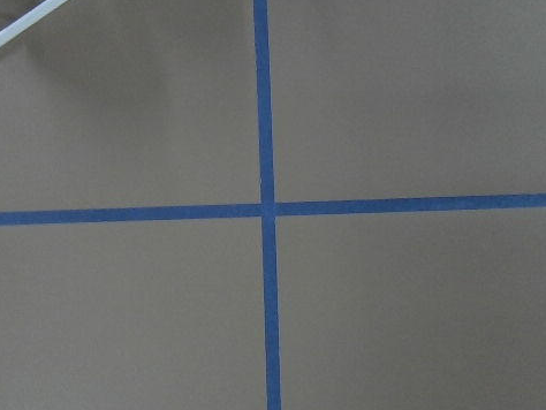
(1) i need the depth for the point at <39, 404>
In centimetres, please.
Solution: About 36.8 cm.
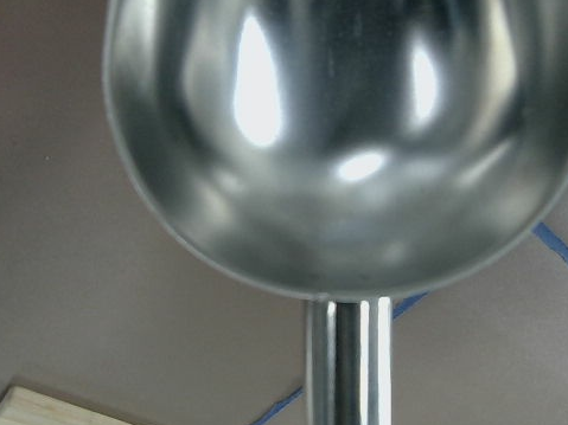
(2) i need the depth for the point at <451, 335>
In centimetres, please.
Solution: About 44.7 cm.
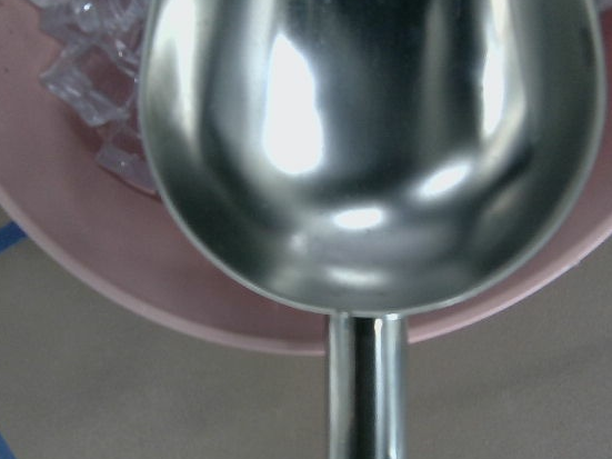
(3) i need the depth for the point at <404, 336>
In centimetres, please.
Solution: About 11.0 cm.
